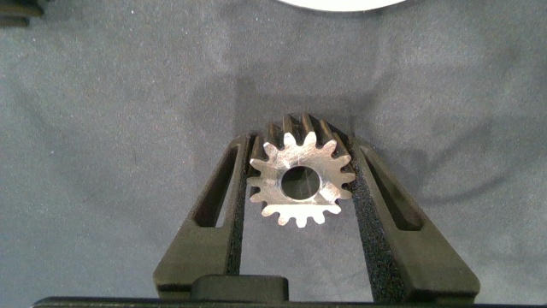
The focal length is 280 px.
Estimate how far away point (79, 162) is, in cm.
13.2
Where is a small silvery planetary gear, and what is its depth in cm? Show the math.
Location: (304, 170)
Opposite edges: (295, 218), (309, 116)
Apparent span = √((309 − 295)² + (218 − 116)²) = 103 px
Real span ≈ 4.4 cm
Distance = focal length × real span / apparent span = 280 × 4.4 / 103 = 12.0 cm
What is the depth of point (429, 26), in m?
0.106
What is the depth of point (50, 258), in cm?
15.6
